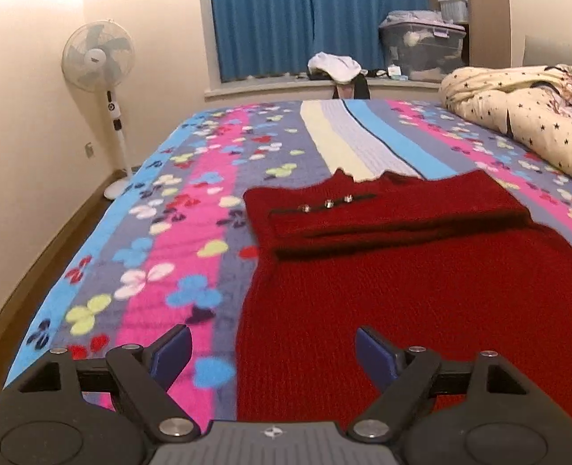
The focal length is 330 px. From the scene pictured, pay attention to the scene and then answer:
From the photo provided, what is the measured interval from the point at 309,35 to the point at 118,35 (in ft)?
5.025

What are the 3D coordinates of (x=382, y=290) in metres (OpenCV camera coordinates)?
(0.106, 0.062, 0.349)

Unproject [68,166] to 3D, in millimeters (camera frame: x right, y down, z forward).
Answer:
(-1228, -393, 1561)

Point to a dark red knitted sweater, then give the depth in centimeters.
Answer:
[441, 292], 33.9 centimeters

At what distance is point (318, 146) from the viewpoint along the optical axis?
881 millimetres

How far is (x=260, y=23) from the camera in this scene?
2.295 m

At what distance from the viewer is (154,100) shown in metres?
1.912

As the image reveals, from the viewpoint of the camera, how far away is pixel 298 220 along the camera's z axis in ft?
1.472

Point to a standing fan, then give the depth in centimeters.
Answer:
(101,65), 148.1 centimeters

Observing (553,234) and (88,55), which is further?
(88,55)

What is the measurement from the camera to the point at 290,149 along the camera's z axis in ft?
2.849

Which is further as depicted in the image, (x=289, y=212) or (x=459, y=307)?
(x=289, y=212)

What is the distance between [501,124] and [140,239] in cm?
123.2

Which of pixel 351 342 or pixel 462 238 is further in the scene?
pixel 462 238

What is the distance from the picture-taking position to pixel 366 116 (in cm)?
122.1

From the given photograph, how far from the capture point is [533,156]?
856 mm

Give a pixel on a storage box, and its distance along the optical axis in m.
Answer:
[423, 50], 1.964 m

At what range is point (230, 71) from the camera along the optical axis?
98.48 inches

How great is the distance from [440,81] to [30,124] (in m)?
2.581

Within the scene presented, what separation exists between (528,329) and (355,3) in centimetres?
281.2
